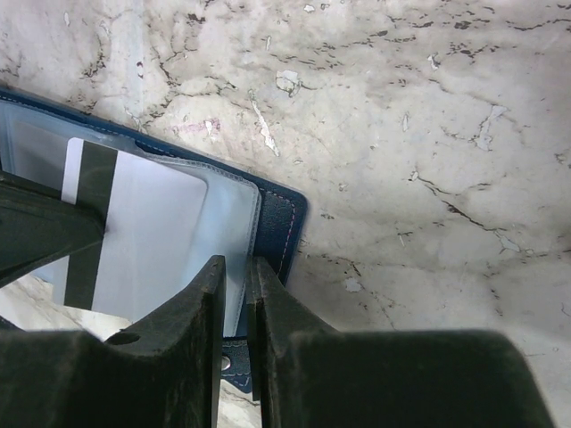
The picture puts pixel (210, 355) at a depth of 0.092 m.
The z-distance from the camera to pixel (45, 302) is 0.242 m.
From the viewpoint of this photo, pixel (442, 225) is 0.120 m away.
